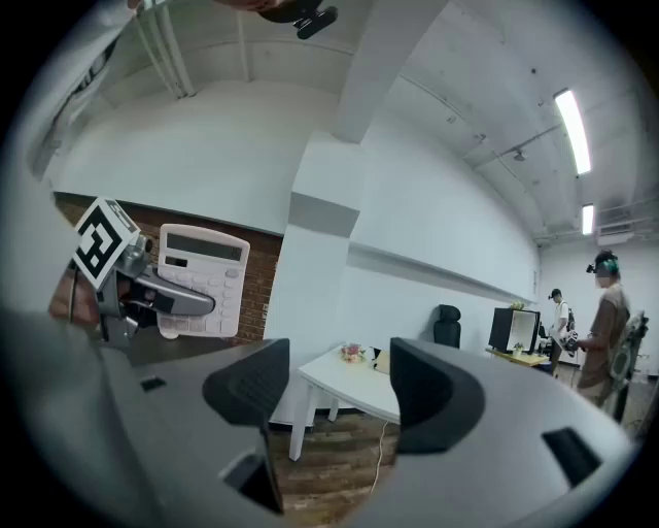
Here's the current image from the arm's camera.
What distance is pixel column 424, row 258 from the camera at? Answer in a sentence.
=> Pixel column 424, row 258 is at a depth of 47.2 inches.
Out of pixel column 419, row 156 and pixel column 305, row 302, which is closer in? Answer in a sentence.
=> Of pixel column 419, row 156 and pixel column 305, row 302, the camera is closer to pixel column 305, row 302.
How far off is pixel column 473, row 262 from whoever took this picture? Answer in a sentence.
=> The distance between the lens and pixel column 473, row 262 is 55.0 inches.
what depth is pixel column 332, row 318 at
Answer in a sentence.
=> Judging by eye, pixel column 332, row 318 is 37.6 inches from the camera.
At what distance from the camera does pixel column 304, row 267 appear? Answer in a sentence.
=> The distance from the camera to pixel column 304, row 267 is 37.0 inches.
What is the Euclidean distance between pixel column 473, row 262 and pixel column 332, row 318? Answer in a sentence.
=> As the crow flies, pixel column 473, row 262 to pixel column 332, row 318 is 66.1 inches.
